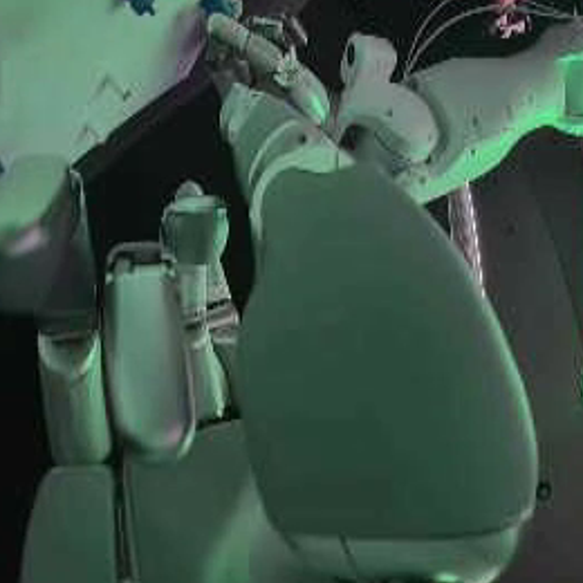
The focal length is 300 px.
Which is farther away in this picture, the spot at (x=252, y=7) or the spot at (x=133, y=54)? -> The spot at (x=252, y=7)
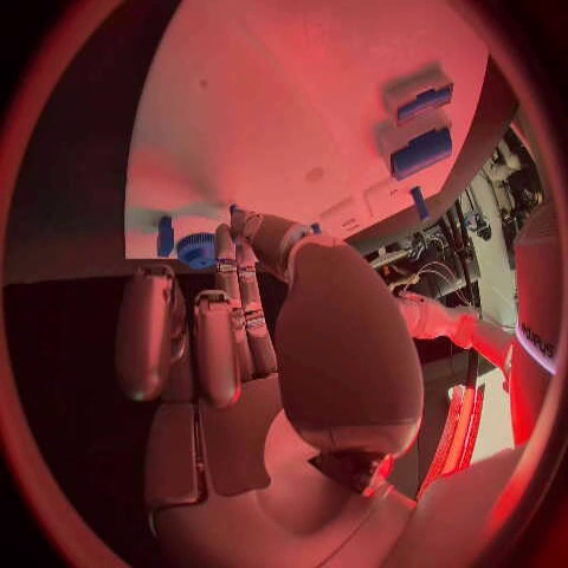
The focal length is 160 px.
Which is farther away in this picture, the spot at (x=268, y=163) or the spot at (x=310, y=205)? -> The spot at (x=310, y=205)
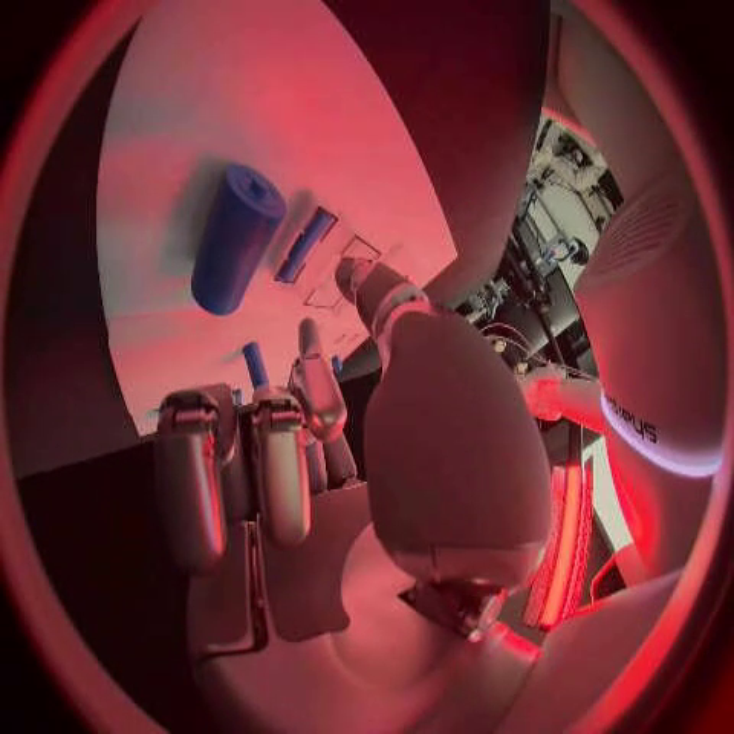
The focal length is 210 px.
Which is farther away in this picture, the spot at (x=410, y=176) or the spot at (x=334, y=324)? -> The spot at (x=334, y=324)
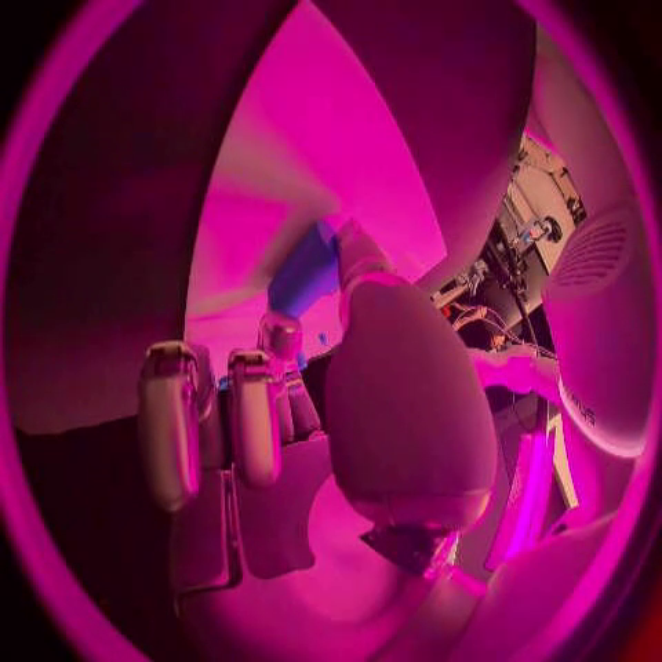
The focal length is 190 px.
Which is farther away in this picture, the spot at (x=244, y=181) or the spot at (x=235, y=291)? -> The spot at (x=235, y=291)
